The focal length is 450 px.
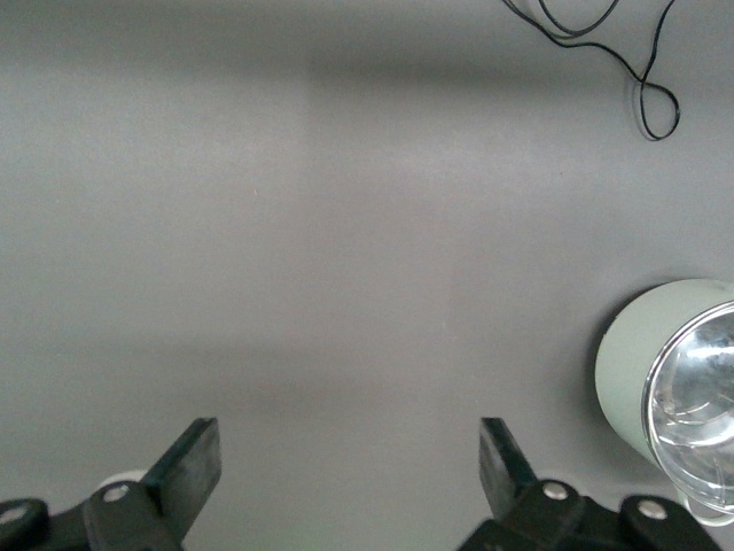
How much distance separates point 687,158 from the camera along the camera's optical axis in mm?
569

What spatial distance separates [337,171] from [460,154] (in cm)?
16.1

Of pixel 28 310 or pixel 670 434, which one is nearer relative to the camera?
pixel 670 434

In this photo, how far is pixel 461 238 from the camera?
58.9cm

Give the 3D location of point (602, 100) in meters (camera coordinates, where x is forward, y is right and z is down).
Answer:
(0.563, 0.298, -0.226)

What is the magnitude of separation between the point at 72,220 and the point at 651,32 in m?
0.795

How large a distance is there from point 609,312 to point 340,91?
0.464 metres

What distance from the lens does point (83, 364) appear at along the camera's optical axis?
62.4cm

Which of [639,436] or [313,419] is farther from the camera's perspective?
[313,419]

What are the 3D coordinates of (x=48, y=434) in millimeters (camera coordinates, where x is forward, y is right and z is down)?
(637, -466, 228)

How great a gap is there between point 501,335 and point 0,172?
71.4 cm

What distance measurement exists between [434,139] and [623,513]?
53.0 centimetres

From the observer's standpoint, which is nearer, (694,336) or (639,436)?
(639,436)

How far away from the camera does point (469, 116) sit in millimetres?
570

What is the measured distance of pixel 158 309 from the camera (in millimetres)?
612

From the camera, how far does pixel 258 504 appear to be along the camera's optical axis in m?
0.643

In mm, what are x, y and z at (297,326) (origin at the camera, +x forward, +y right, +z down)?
(609, -99, 68)

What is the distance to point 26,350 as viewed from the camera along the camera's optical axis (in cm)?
62.4

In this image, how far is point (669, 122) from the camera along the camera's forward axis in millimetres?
564

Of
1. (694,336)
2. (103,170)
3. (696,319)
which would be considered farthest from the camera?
(103,170)

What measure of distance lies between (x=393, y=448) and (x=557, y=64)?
1.823 feet

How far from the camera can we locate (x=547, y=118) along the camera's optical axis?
568mm

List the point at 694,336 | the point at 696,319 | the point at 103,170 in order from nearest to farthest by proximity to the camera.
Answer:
the point at 696,319
the point at 694,336
the point at 103,170
